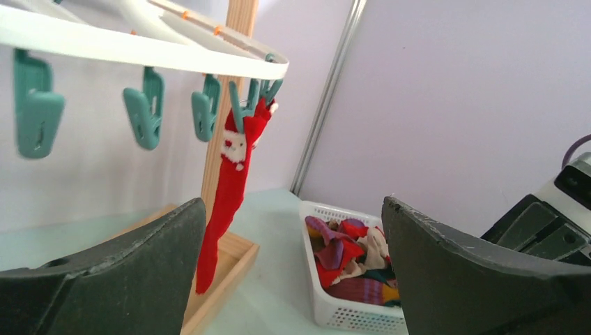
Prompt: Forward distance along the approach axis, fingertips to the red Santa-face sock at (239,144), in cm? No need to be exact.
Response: Approx. 14 cm

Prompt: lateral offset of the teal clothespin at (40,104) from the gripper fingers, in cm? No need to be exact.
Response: 13 cm to the left

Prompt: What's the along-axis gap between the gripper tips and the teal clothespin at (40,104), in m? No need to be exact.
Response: Approx. 0.04 m

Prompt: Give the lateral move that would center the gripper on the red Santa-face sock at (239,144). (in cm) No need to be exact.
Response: 6 cm to the left

